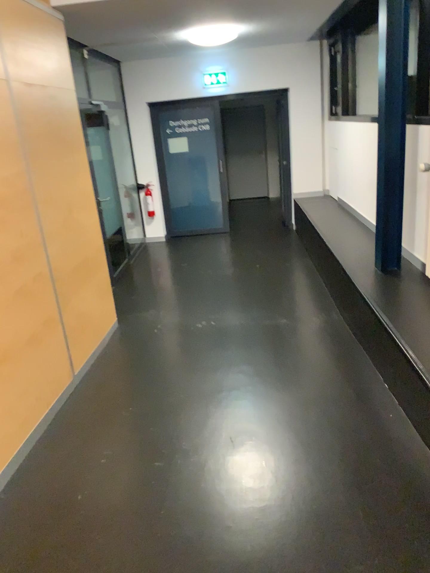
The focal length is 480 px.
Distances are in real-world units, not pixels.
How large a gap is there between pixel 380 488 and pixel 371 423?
52 cm

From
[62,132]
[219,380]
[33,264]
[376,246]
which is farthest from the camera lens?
[376,246]

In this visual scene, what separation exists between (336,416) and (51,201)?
7.24 ft

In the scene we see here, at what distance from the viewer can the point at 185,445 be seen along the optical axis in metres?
2.48

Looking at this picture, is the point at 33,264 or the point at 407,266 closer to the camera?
the point at 33,264

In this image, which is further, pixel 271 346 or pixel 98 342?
pixel 98 342

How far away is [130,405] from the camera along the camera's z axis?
2977 mm

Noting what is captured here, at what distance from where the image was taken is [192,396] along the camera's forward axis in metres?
3.01

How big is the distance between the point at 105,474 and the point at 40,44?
266 centimetres

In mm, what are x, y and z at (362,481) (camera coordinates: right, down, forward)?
(652, 881, 2082)

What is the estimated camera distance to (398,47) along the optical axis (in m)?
3.24

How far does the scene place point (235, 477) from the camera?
2195 millimetres

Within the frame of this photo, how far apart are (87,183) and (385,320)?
2.56 meters

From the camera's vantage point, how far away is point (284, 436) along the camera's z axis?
2.47m

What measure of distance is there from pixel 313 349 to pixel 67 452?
185cm

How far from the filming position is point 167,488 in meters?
2.16

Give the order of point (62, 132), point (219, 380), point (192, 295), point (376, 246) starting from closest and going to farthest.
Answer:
1. point (219, 380)
2. point (62, 132)
3. point (376, 246)
4. point (192, 295)

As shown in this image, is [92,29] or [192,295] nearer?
[92,29]

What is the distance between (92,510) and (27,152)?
6.45ft

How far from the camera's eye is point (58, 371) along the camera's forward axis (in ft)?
9.80

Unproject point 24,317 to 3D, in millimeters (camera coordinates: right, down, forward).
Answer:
(-1038, 206, 2605)

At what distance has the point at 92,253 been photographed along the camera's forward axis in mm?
3902

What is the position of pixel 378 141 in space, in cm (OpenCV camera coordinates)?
(120, -102, 348)
